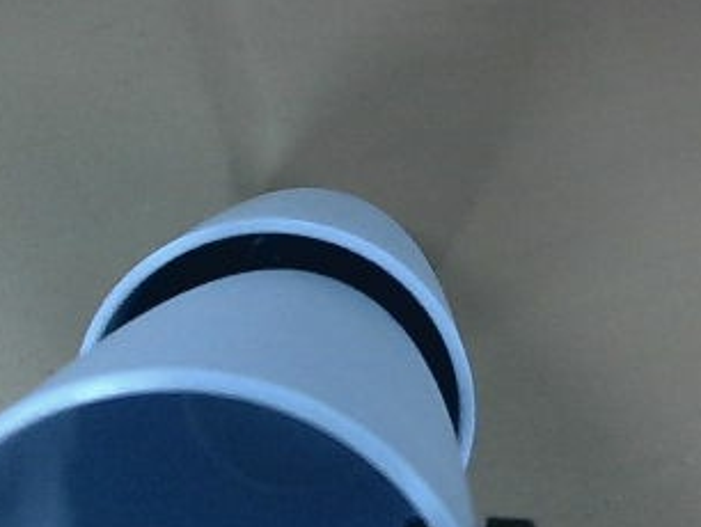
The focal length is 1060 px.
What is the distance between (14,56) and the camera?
299mm

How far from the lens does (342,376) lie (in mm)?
157

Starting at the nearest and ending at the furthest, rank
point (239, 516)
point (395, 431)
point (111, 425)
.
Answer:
point (395, 431)
point (111, 425)
point (239, 516)

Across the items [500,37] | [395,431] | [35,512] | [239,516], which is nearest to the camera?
[395,431]

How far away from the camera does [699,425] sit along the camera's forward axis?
0.308 m

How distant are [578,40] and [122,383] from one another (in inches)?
7.43

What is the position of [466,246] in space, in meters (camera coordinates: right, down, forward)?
(0.033, -0.005, 0.301)

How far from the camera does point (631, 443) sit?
0.311 m

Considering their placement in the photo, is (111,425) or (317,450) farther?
(317,450)

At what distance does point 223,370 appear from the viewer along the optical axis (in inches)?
5.60

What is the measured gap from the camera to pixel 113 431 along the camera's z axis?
0.683ft

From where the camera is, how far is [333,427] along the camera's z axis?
140 mm

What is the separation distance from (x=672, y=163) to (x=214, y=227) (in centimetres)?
13.0

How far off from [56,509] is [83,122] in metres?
0.143

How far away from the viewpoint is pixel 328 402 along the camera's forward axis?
14.2 centimetres

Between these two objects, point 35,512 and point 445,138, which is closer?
point 35,512

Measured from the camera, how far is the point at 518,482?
31.7cm

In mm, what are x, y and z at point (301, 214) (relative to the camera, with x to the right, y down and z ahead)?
(-12, -12, 257)

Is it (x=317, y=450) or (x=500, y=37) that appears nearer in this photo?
(x=317, y=450)

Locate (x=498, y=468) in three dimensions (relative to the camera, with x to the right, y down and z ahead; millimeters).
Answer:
(44, 61, 316)

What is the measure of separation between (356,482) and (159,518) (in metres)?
0.046

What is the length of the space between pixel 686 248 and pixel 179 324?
17.8 cm

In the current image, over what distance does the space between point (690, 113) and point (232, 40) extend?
0.129 meters
